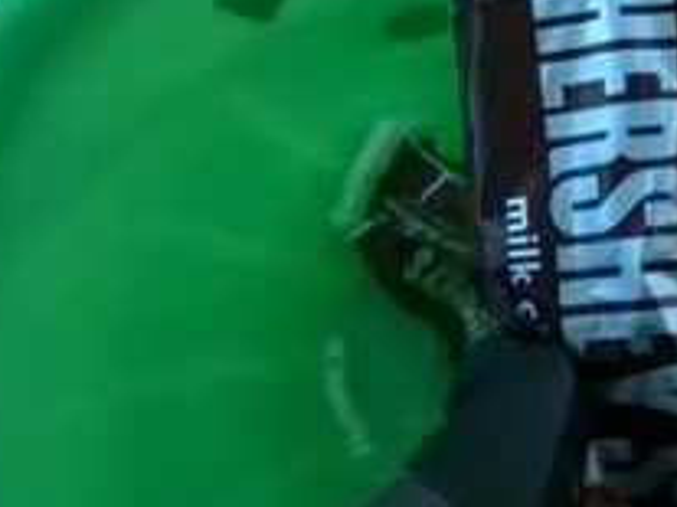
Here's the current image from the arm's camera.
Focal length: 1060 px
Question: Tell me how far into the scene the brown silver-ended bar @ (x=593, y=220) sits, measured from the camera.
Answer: about 9.8 cm

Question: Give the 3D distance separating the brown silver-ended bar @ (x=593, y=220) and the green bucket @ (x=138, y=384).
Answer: about 13.4 cm

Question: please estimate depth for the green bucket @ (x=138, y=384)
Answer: about 21.4 cm

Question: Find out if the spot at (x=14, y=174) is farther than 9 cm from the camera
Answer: yes

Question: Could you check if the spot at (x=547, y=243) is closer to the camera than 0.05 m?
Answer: no

